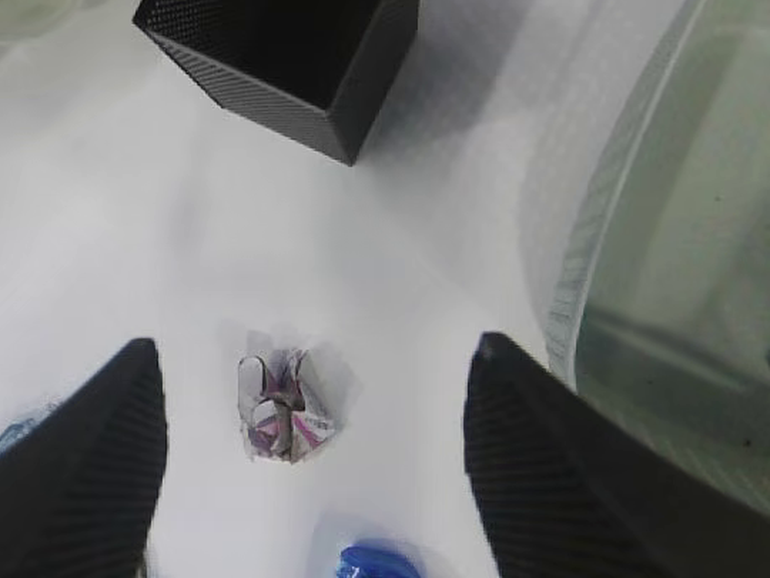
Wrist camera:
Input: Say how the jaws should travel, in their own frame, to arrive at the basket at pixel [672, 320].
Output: 154 millimetres right, 91 millimetres down, 145 millimetres forward
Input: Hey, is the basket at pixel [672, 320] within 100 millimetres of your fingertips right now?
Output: no
